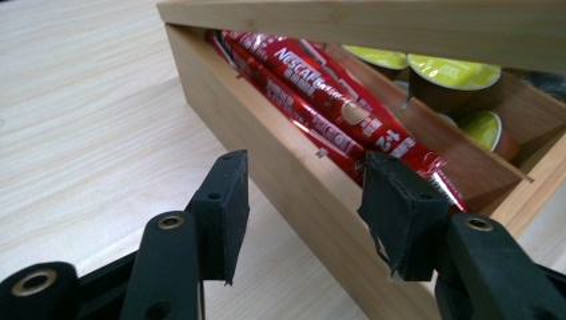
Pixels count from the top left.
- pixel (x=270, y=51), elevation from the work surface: 79 mm
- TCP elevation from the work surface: 90 mm
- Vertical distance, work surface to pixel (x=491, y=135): 57 mm
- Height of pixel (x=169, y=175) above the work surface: 0 mm
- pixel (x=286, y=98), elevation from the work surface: 69 mm
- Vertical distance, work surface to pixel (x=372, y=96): 68 mm
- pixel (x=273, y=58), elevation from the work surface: 78 mm
